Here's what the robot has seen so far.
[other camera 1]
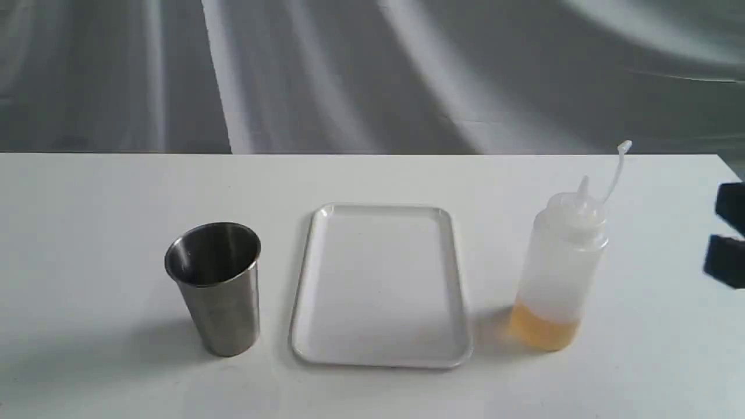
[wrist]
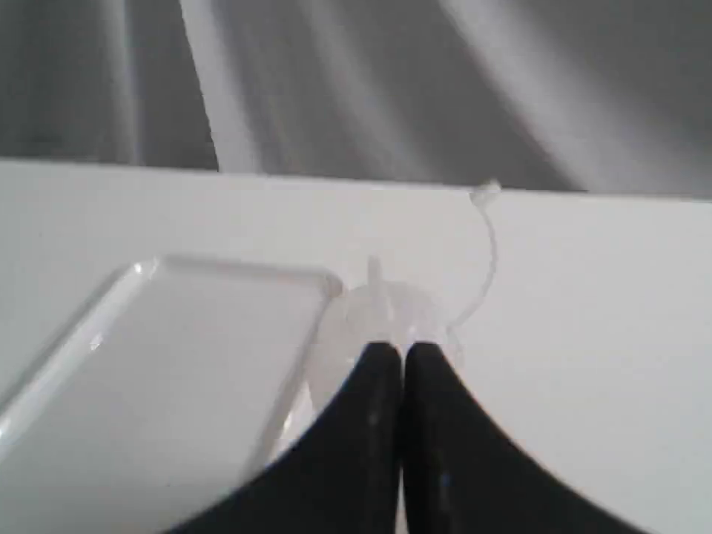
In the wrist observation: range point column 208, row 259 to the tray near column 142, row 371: 122 mm
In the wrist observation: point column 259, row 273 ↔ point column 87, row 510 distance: 220 mm
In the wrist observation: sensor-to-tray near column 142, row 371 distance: 486 mm
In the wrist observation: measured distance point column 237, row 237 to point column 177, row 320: 109 mm
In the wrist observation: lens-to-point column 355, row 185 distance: 654 mm
